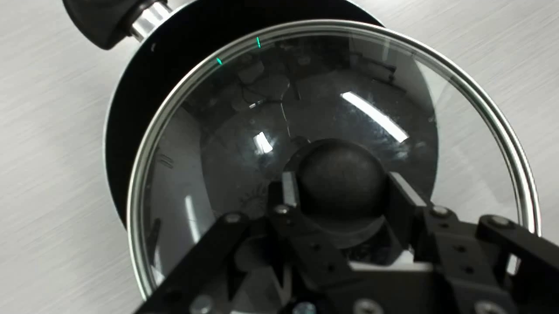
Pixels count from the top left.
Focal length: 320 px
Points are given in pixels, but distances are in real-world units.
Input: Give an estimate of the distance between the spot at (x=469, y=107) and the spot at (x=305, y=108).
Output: 11.1 cm
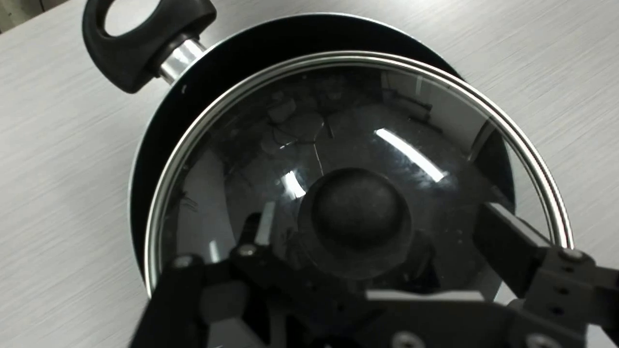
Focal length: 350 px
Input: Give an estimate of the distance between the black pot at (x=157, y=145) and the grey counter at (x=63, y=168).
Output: 14.7 cm
